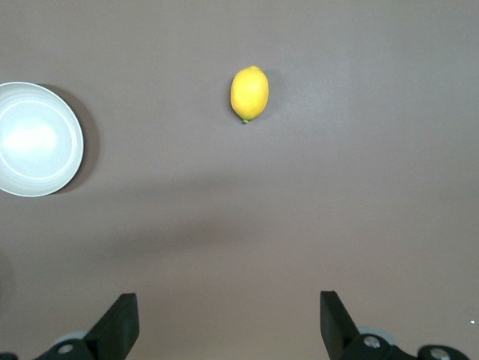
how far away is the yellow lemon at (x=248, y=93) from the camera in this shot
50.4 cm
How far across, left or right, is the yellow lemon at (x=248, y=93) from the jaws?
1.2 cm to the right
